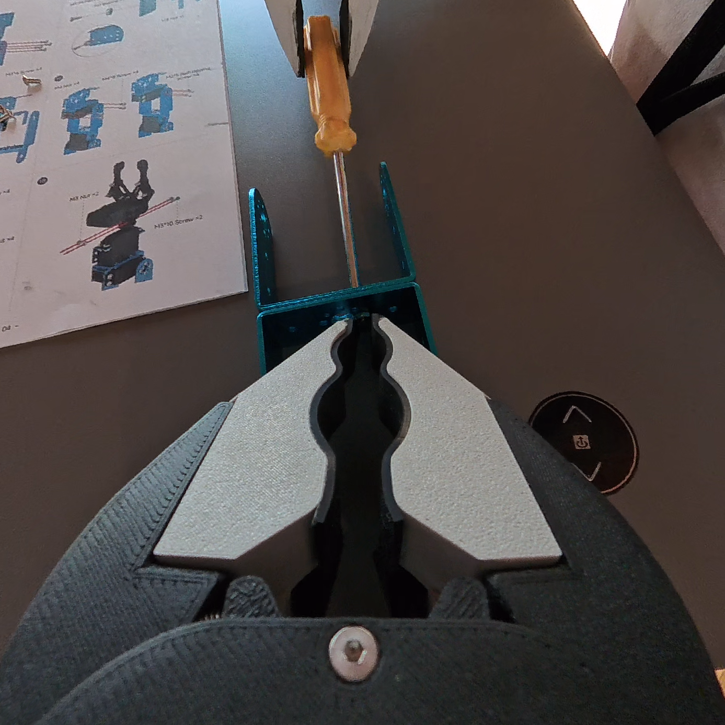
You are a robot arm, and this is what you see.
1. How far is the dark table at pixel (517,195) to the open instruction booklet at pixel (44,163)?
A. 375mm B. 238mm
B
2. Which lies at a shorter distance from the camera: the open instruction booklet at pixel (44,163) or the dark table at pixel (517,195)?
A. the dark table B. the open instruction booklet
A
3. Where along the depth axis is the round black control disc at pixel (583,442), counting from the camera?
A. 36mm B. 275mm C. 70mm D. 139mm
D
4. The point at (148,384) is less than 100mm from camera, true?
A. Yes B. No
B
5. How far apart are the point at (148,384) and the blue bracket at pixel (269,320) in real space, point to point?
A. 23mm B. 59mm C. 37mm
B
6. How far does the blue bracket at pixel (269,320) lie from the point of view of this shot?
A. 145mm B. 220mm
A
